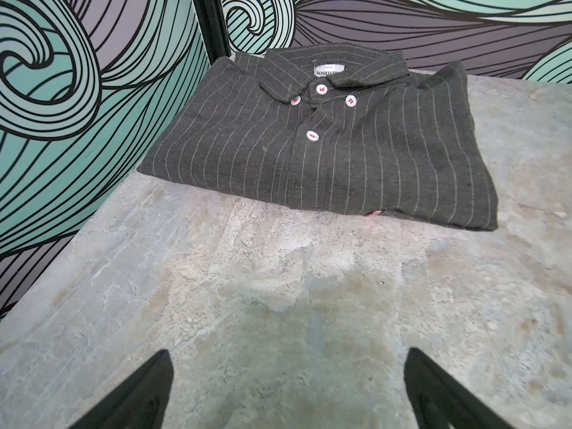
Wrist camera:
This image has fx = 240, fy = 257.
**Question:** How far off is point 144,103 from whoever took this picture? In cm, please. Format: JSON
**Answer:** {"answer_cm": 31.4}

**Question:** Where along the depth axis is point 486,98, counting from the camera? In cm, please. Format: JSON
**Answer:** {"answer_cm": 29.2}

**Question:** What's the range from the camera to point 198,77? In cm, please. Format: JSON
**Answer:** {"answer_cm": 39.9}

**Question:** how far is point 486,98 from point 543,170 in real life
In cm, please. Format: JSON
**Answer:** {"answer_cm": 11.6}

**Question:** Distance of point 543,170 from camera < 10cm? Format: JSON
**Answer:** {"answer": false}

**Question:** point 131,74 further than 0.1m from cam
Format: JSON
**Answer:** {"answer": true}

